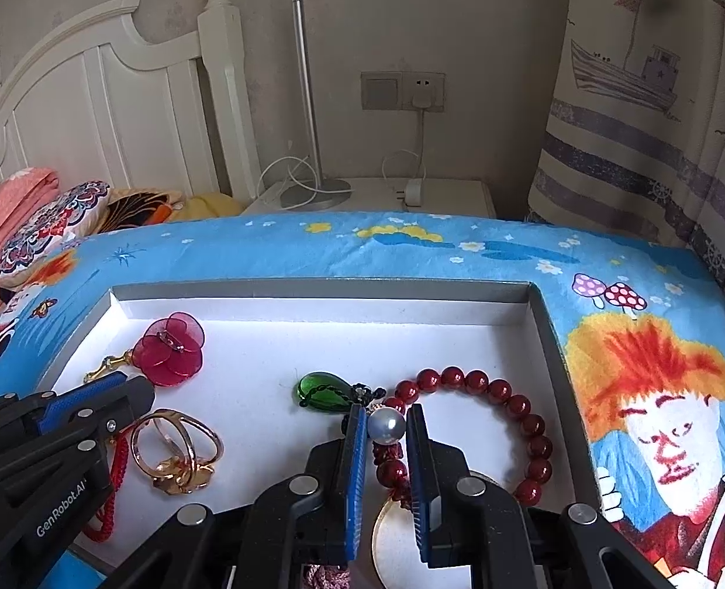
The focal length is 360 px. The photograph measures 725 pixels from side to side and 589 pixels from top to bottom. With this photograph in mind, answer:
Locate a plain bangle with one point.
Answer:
[417, 575]

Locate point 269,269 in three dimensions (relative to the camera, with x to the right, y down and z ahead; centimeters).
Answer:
(-7.1, -2.0, 26.7)

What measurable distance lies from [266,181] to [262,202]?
0.12m

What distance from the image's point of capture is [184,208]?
2.494 feet

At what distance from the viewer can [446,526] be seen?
63 millimetres

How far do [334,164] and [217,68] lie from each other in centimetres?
36.3

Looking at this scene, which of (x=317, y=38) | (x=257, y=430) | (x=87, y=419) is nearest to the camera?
(x=87, y=419)

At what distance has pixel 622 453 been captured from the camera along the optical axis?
4.96 inches

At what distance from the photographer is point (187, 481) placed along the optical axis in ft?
0.42

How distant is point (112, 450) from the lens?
0.15 metres

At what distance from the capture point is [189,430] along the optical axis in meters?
0.16

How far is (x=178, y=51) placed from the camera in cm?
61.7

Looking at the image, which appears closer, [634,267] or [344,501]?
[344,501]

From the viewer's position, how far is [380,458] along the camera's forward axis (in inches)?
5.00

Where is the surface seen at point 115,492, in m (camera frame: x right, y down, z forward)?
(-0.124, 0.092, 0.127)

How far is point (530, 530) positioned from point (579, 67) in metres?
0.55

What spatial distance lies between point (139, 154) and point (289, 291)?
0.93 m

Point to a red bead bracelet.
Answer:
(499, 393)

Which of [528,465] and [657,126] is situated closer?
[528,465]
